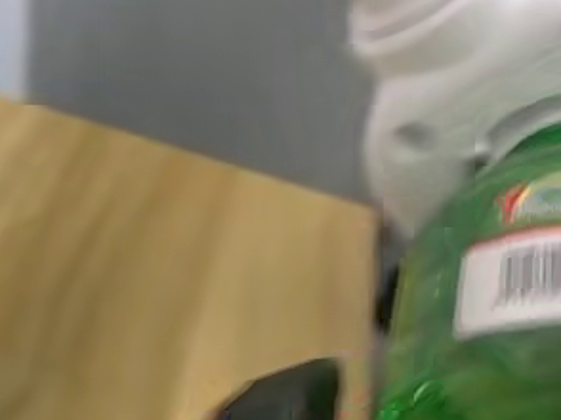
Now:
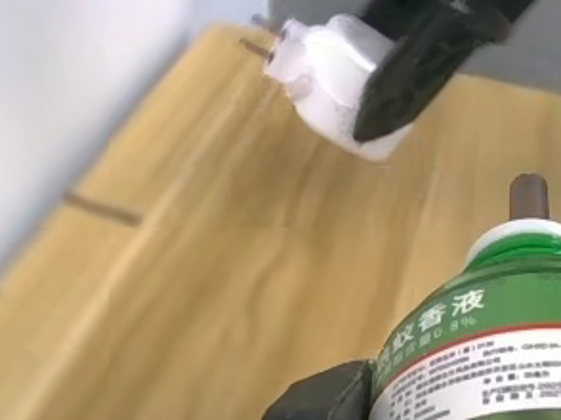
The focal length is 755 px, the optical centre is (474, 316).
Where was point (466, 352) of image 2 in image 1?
moved
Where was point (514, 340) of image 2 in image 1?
moved
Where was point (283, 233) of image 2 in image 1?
[30, 356]
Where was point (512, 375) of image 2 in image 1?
moved
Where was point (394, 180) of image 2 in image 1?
[164, 293]
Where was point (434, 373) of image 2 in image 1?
moved
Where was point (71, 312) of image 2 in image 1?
out of view
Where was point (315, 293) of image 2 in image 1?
out of view
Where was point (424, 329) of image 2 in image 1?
moved
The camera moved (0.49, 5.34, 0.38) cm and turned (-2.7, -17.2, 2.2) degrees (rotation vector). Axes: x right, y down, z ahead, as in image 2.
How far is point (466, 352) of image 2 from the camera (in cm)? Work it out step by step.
Match in image 1: it moved, so can't triangulate
Depth ≈ 7.6 cm
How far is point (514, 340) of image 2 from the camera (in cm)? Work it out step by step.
Match in image 1: it moved, so can't triangulate
Depth ≈ 7.5 cm
